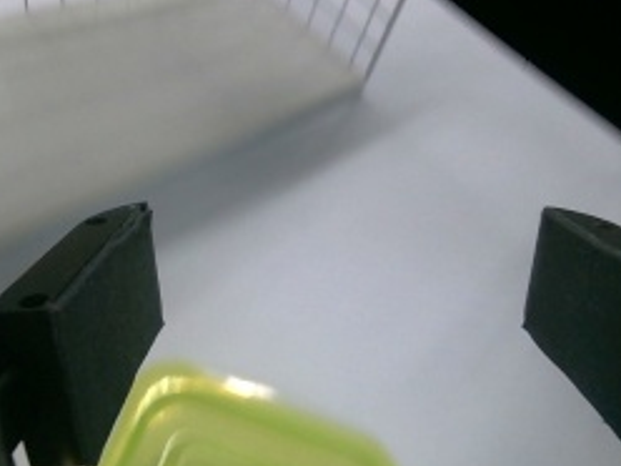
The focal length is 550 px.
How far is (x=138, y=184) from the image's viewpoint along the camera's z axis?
30.9 cm

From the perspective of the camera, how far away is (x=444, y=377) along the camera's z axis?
0.300 meters

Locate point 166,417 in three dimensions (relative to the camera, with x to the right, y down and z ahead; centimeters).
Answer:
(-5.4, 6.9, 20.1)

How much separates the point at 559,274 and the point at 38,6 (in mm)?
383

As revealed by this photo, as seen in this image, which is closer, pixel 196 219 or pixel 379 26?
pixel 196 219

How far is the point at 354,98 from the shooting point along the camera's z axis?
432mm

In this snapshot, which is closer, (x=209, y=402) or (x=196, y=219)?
(x=209, y=402)

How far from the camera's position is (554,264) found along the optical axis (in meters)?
0.096

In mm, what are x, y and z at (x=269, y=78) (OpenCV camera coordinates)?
(-29, -109, 391)

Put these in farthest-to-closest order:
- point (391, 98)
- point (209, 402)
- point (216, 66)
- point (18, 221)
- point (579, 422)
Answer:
1. point (391, 98)
2. point (216, 66)
3. point (579, 422)
4. point (18, 221)
5. point (209, 402)

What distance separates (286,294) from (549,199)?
9.75 inches

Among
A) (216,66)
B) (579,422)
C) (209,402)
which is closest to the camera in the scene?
(209,402)

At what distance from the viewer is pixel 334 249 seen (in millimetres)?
333

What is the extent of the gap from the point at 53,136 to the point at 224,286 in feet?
0.415

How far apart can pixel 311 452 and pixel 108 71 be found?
0.265 metres

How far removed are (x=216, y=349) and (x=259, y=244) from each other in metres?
0.073

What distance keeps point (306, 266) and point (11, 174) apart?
0.165m

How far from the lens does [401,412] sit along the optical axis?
0.916ft

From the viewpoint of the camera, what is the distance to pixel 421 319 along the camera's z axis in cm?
32.0

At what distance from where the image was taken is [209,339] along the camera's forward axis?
27.1 centimetres

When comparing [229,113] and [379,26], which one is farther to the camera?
[379,26]

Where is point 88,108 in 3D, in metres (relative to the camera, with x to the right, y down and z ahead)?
(-0.131, -0.073, 0.322)

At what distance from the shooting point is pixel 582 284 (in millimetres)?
89
